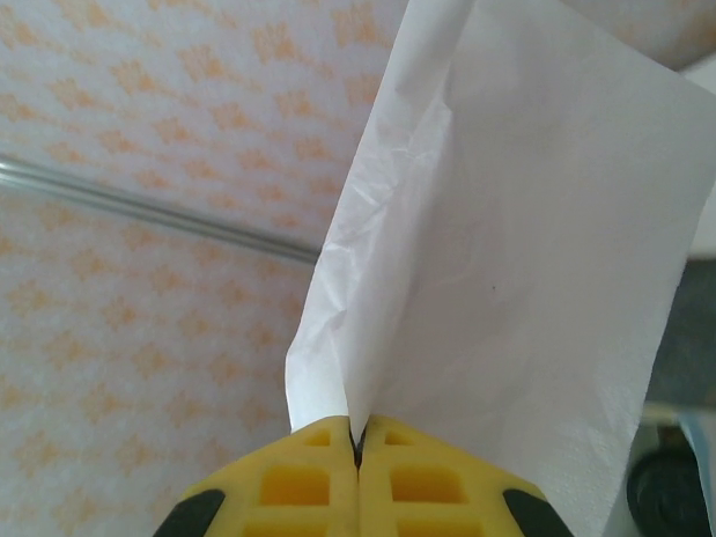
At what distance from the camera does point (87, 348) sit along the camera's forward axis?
0.69 metres

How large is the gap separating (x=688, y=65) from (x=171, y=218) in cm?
79.3

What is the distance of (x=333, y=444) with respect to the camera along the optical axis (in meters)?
0.08

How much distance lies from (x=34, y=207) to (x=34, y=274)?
0.368ft

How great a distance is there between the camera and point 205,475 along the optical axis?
727 mm

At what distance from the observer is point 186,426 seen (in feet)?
2.42

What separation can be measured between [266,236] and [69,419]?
1.470 feet

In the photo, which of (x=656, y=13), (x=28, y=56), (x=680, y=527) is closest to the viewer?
(x=680, y=527)

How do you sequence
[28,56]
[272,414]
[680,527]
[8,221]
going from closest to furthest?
[680,527], [28,56], [8,221], [272,414]

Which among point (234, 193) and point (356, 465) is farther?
point (234, 193)

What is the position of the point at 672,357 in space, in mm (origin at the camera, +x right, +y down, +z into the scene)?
(327, 92, 463)

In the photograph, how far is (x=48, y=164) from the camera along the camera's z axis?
71.4 cm

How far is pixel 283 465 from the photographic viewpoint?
0.234ft

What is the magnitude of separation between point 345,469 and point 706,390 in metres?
0.51

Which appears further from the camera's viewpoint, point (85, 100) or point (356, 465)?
point (85, 100)

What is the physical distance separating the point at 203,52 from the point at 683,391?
0.63 meters

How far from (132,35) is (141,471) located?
59.9 cm

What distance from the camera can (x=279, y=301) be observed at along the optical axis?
908 millimetres

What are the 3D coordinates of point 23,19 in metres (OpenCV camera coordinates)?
(-0.357, -0.266, 0.481)

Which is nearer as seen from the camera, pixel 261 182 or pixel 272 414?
pixel 261 182

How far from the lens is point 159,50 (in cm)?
51.6

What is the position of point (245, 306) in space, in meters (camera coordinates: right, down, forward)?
(-0.214, 0.072, 0.864)

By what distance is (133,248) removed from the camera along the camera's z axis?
78.1 cm
